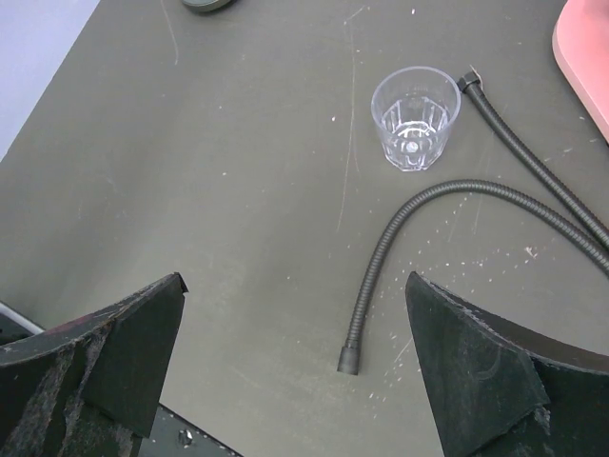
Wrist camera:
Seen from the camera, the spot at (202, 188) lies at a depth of 50 cm.
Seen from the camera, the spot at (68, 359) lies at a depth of 7 cm.
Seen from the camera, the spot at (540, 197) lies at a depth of 39 cm.
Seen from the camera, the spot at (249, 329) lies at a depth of 43 cm.
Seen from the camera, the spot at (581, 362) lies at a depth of 7 cm.
